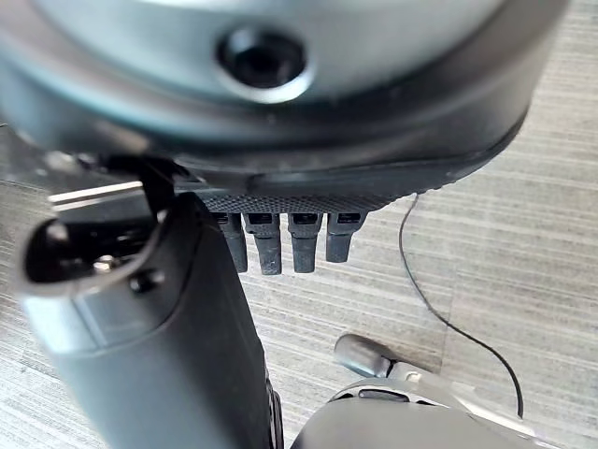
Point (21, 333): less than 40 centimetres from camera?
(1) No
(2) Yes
1
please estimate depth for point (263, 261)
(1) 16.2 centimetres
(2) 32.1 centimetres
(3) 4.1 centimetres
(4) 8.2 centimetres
1
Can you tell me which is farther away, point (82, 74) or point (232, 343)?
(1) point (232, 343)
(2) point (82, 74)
1
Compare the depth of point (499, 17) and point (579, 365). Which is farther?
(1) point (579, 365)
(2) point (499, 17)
1
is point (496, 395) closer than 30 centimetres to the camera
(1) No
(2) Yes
1
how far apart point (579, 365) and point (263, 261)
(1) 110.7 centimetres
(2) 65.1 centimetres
2
